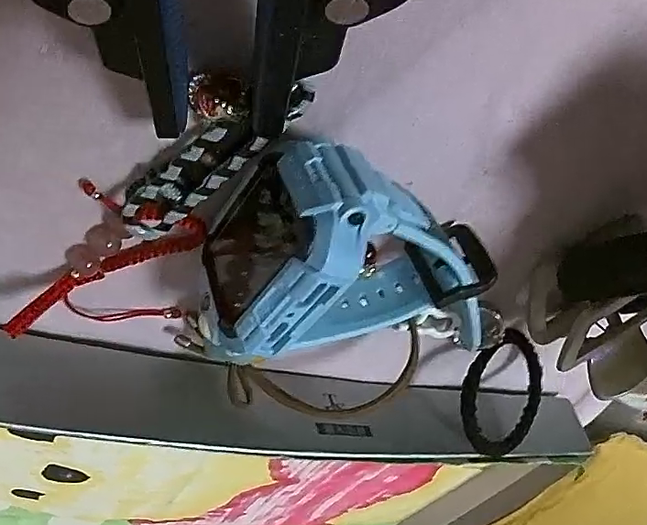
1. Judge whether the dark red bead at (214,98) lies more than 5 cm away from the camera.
Yep
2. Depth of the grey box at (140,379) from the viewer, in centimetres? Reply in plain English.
The distance from the camera to the grey box at (140,379) comes out to 16.8 cm.
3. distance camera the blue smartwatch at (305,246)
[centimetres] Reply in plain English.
The blue smartwatch at (305,246) appears at a camera distance of 11.6 cm.
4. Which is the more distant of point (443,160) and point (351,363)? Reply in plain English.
Given point (443,160) and point (351,363), the farther one from the lens is point (351,363).
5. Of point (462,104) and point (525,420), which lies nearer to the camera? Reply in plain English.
Measured from the camera, the closer of point (462,104) and point (525,420) is point (462,104).
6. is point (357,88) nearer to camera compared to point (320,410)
Yep
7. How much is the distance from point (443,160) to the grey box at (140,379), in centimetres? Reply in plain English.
The grey box at (140,379) lies at a distance from point (443,160) of about 11.3 cm.
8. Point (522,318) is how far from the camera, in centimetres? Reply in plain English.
Measured from the camera, point (522,318) is 22.3 cm away.
